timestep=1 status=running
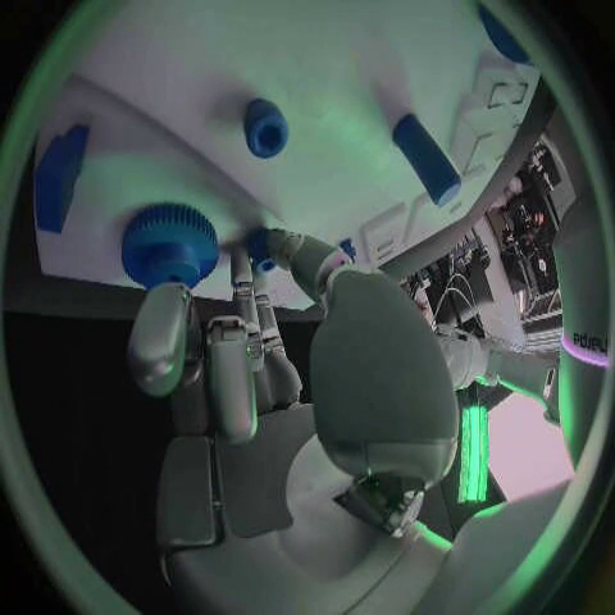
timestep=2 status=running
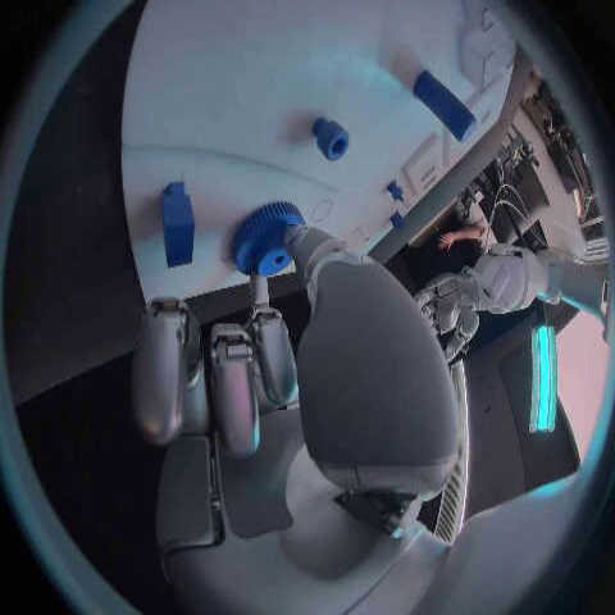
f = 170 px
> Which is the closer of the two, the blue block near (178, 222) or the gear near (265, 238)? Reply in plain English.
The blue block is the nearer one.
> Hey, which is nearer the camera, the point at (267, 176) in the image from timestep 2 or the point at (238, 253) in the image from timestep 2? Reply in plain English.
That's the point at (267, 176) in the image from timestep 2.
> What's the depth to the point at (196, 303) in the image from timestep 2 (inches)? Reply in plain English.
7.1 inches.
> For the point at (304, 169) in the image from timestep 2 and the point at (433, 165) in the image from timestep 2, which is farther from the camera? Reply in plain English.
That would be the point at (433, 165) in the image from timestep 2.
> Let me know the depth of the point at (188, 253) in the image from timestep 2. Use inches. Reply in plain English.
I'd say 2.7 inches.
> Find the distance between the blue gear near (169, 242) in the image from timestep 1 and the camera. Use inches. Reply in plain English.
About 3.0 inches.
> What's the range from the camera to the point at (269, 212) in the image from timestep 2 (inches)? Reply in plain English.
Its depth is about 4.4 inches.
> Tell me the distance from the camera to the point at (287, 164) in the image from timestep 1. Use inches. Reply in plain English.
Looks like 3.2 inches.
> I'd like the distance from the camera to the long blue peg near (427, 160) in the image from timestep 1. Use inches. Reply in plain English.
The camera is 2.3 inches from the long blue peg near (427, 160) in the image from timestep 1.
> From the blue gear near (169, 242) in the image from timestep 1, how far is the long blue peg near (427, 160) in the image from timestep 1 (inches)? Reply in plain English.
Straight line: 5.3 inches.
